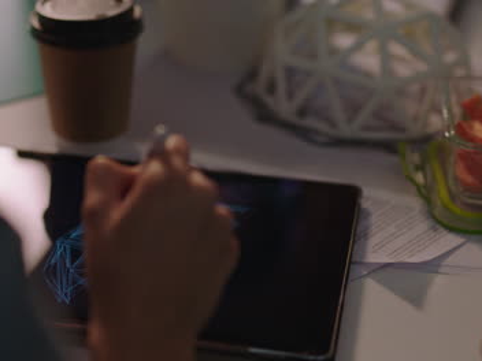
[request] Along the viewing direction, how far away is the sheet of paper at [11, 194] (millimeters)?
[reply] Depth: 692 millimeters.
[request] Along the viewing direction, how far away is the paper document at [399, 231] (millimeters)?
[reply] Depth: 692 millimeters.
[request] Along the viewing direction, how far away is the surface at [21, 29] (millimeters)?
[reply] Depth: 905 millimeters.
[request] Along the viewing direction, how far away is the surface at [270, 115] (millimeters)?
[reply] Depth: 826 millimeters.
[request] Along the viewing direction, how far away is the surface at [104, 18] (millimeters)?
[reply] Depth: 727 millimeters.
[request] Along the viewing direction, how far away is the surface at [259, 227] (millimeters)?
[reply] Depth: 663 millimeters.
